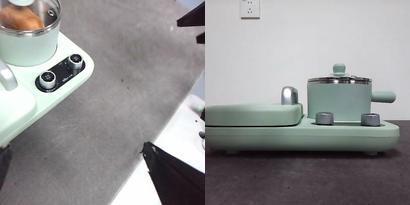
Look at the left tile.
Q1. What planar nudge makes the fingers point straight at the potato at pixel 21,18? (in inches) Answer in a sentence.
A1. The offset is 4.3 inches left and 3.5 inches up.

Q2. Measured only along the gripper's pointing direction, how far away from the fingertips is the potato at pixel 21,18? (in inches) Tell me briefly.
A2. Around 11.9 inches forward.

